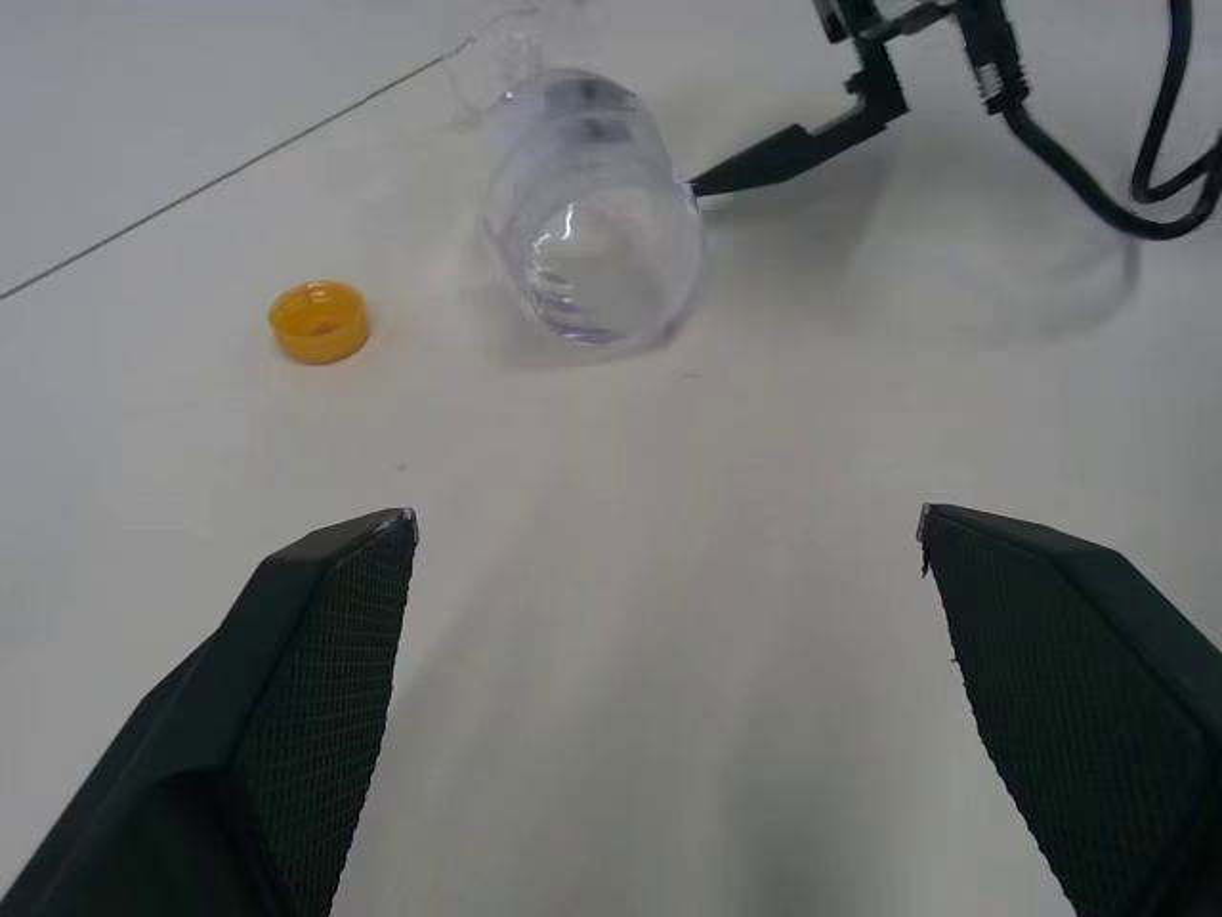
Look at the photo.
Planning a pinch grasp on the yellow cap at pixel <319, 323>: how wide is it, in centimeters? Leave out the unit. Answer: 3.0
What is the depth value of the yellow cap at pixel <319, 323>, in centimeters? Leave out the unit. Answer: 26.9
